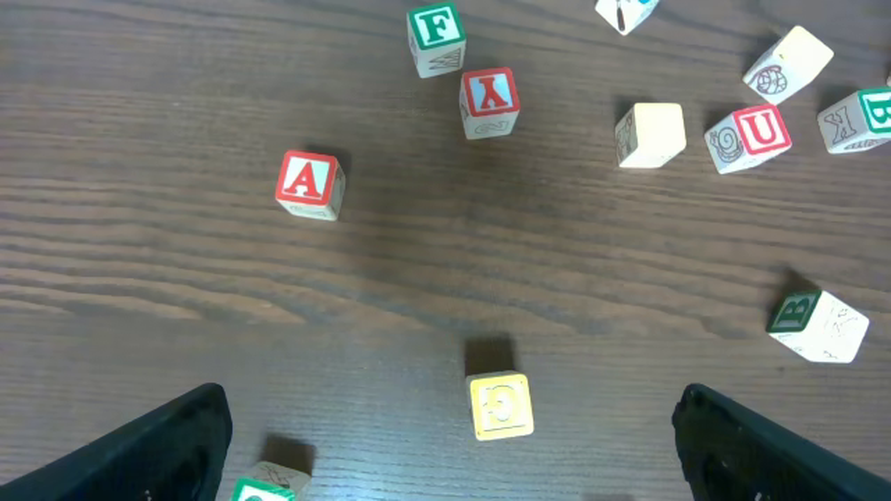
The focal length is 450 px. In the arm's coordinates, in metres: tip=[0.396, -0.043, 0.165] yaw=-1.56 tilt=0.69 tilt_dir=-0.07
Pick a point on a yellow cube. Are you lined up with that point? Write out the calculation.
Yellow cube: pixel (496, 390)
Where the gripper would land if lowered vertically: (425, 377)
Error right in the picture ~ 0.036 m
Error up in the picture ~ -0.005 m
Picture right, in the arm's axes = (cos(yaw), sin(yaw)) = (cos(-1.56), sin(-1.56)) = (0.011, -1.000)
Picture up, in the arm's axes = (-sin(yaw), cos(yaw)) = (1.000, 0.011)
Move = error right * picture right + error up * picture up = 0.036 * (0.011, -1.000) + (-0.005) * (1.000, 0.011) = (-0.005, -0.036) m
Goal = tip + move = (0.396, -0.043) + (-0.005, -0.036) = (0.391, -0.079) m
Length of the move = sqrt((-0.005)**2 + (-0.036)**2) = 0.036 m
Lined up (within 0.02 m)? 0.036 >= 0.02, so no
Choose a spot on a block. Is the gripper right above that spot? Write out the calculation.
Block: pixel (794, 61)
Where the gripper would land if lowered vertically: (425, 377)
Error right in the picture ~ 0.226 m
Error up in the picture ~ 0.194 m
Picture right, in the arm's axes = (cos(yaw), sin(yaw)) = (cos(-1.56), sin(-1.56)) = (0.011, -1.000)
Picture up, in the arm's axes = (-sin(yaw), cos(yaw)) = (1.000, 0.011)
Move = error right * picture right + error up * picture up = 0.226 * (0.011, -1.000) + 0.194 * (1.000, 0.011) = (0.196, -0.224) m
Goal = tip + move = (0.396, -0.043) + (0.196, -0.224) = (0.592, -0.267) m
Length of the move = sqrt(0.196**2 + (-0.224)**2) = 0.298 m
Lined up (within 0.02 m)? 0.298 >= 0.02, so no
